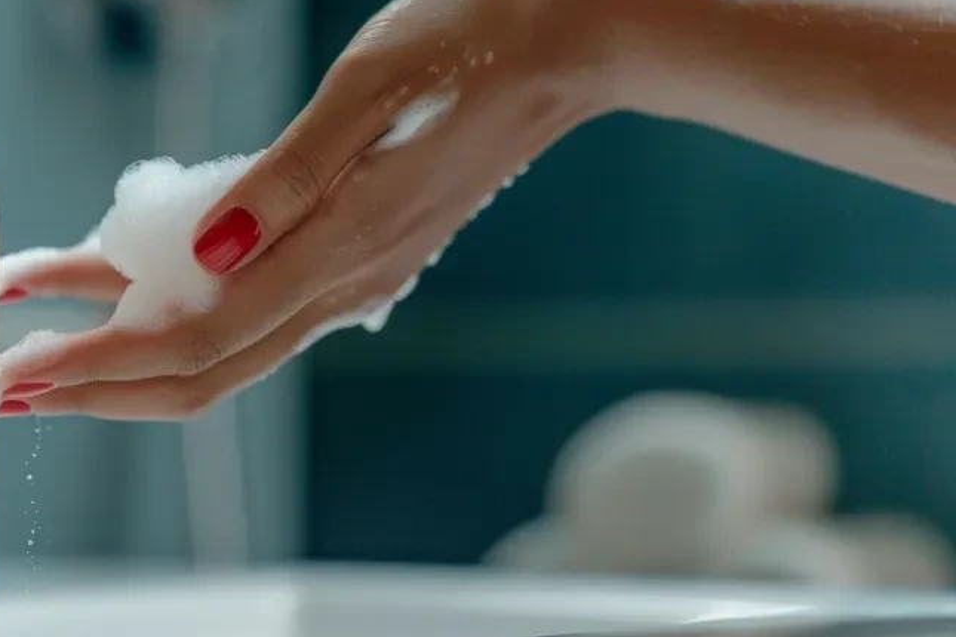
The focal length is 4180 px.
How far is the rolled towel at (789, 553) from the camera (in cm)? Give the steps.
Endpoints: (727, 549), (866, 560)
True size ≈ 5.8 cm
Size in pixels = √((866 - 727)² + (560 - 549)²) = 139 px
Distance = focal length × true size / size in pixels = 4180 × 5.8 / 139 = 174.4 cm
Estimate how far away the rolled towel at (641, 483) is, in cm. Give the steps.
Endpoints: (546, 487), (773, 487)
True size ≈ 9.7 cm
Size in pixels = 773 - 546 = 227 px
Distance = focal length × true size / size in pixels = 4180 × 9.7 / 227 = 178.6 cm
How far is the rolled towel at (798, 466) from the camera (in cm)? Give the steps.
Endpoints: (782, 403), (815, 516)
True size ≈ 5.2 cm
Size in pixels = √((815 - 782)² + (516 - 403)²) = 118 px
Distance = focal length × true size / size in pixels = 4180 × 5.2 / 118 = 184.2 cm
